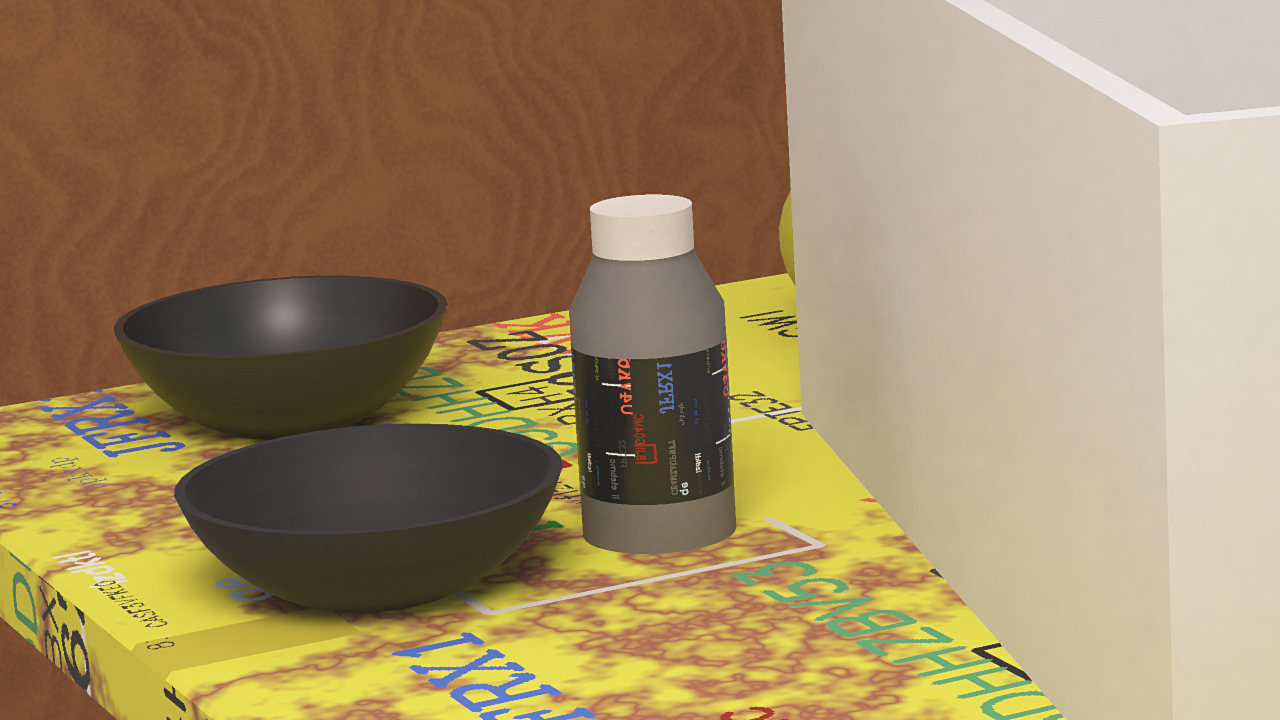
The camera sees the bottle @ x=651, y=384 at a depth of 113.2 centimeters.
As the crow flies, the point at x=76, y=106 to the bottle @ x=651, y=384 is 52.0 centimeters.
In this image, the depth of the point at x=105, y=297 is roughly 160.6 centimeters.
